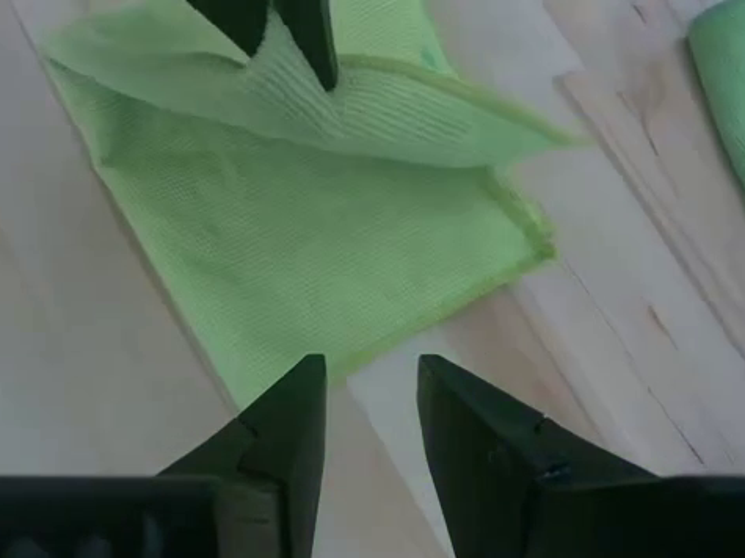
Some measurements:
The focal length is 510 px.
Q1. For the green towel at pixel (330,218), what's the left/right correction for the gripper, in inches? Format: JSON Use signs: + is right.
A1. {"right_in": -0.3}

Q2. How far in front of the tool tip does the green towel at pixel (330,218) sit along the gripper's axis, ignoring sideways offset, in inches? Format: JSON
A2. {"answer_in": 4.3}

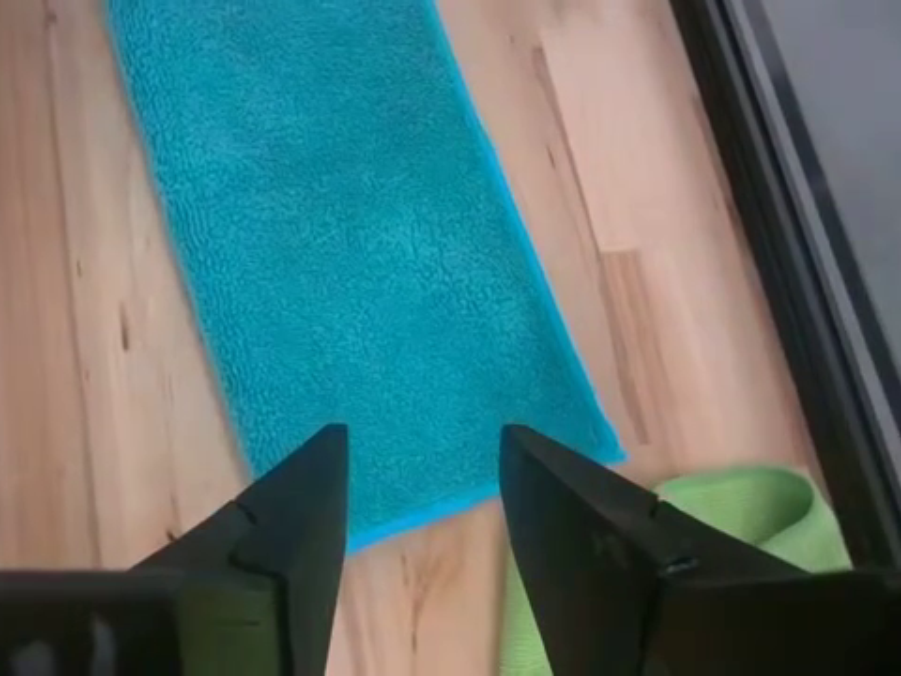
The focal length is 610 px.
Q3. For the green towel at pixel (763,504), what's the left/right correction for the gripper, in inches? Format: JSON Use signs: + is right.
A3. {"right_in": 6.6}

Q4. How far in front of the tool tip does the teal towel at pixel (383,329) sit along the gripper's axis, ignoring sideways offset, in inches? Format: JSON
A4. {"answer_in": 5.4}

